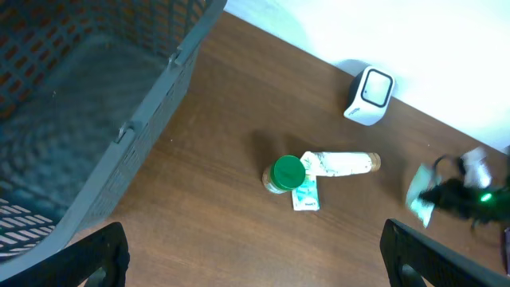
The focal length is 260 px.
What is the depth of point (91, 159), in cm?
48.3
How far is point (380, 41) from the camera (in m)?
0.623
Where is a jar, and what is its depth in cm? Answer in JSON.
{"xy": [284, 174], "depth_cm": 50.0}
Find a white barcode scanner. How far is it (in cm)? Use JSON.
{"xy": [372, 84], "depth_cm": 64.1}
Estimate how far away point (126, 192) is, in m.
0.492
